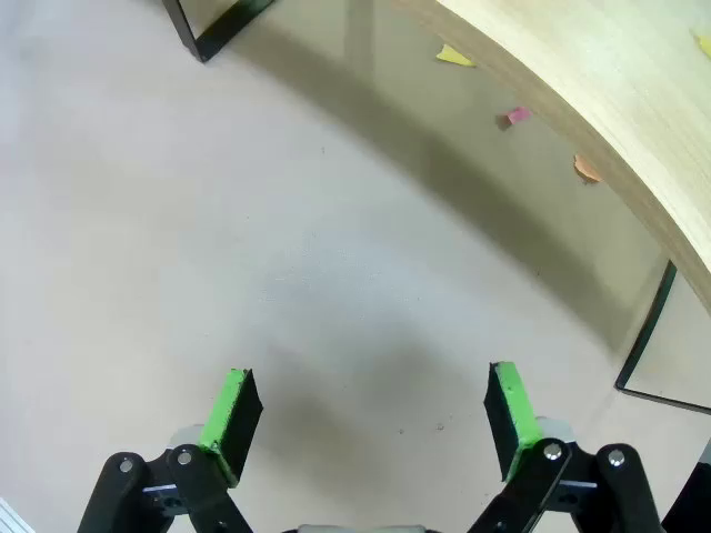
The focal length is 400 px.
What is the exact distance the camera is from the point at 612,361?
255 millimetres

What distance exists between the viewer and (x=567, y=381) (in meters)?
0.25

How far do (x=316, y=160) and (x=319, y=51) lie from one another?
3.28 inches

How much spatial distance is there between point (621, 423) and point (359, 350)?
0.22 metres

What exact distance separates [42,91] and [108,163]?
10.9 centimetres

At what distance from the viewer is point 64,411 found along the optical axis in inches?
8.55

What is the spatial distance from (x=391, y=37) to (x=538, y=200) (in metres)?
0.16

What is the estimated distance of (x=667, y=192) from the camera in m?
0.10

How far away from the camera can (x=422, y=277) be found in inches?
9.65

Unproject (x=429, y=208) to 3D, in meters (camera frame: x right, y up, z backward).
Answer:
(0.047, 0.042, -0.248)

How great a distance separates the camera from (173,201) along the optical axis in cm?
23.3

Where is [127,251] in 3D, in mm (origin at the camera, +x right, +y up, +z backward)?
(-147, 15, -229)

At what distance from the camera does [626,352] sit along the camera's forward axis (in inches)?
10.11

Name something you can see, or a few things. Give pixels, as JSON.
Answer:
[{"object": "yellow scrap", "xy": [452, 54]}, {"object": "orange scrap", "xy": [587, 169]}]

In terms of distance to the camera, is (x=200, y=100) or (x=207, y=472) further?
(x=200, y=100)

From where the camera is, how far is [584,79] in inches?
3.77

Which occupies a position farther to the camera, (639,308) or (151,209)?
(639,308)
